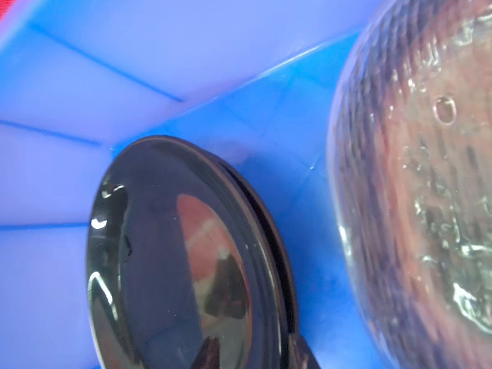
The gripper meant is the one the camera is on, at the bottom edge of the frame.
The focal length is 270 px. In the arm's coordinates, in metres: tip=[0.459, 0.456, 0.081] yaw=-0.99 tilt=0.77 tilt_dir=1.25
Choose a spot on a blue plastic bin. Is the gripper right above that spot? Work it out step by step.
Blue plastic bin: at (203, 52)
Going straight down, the gripper lands at: (259, 342)
Offset right in the picture ≈ -0.029 m
Offset up in the picture ≈ 0.116 m
Picture right, in the arm's axes = (cos(yaw), sin(yaw)) = (cos(-0.99), sin(-0.99)) = (0.549, -0.836)
Picture up, in the arm's axes = (-sin(yaw), cos(yaw)) = (0.836, 0.549)
Move = offset right · picture right + offset up · picture up = -0.029 · (0.549, -0.836) + 0.116 · (0.836, 0.549) = (0.081, 0.088) m
Target = tip + move = (0.459, 0.456) + (0.081, 0.088) = (0.540, 0.544) m
Length of the move = √(0.081² + 0.088²) = 0.120 m
Lined up (within 0.02 m)? 0.120 ≥ 0.02, so no
